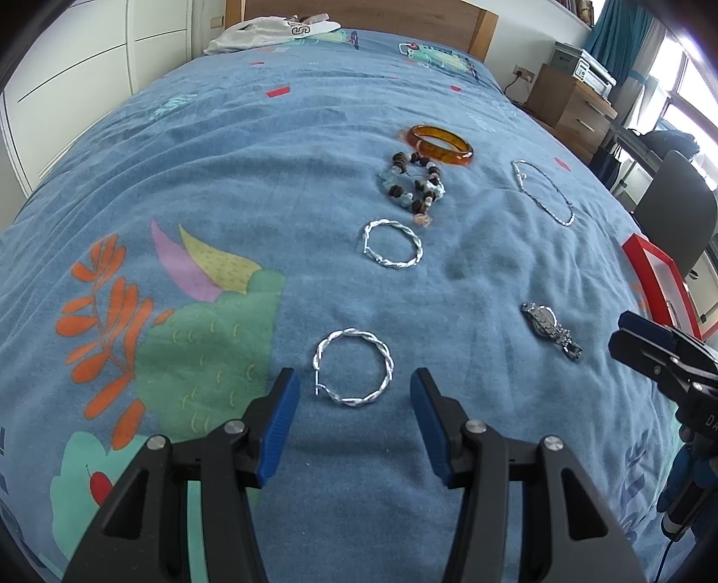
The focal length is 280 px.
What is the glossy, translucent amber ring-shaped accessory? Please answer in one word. Bangle
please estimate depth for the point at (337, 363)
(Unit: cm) 12.9cm.
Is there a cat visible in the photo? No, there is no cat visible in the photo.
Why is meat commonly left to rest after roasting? Resting allows the juices to redistribute, so that the meat stays moist when it is carved.
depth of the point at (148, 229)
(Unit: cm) 14.8cm.
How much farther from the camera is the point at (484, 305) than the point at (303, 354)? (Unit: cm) 3.3cm.
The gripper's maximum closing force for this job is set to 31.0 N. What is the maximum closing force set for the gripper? 31.0 N
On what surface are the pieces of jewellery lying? They are lying on a bed with a blue patterned cover.
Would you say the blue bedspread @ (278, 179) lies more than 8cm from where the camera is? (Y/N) Y.
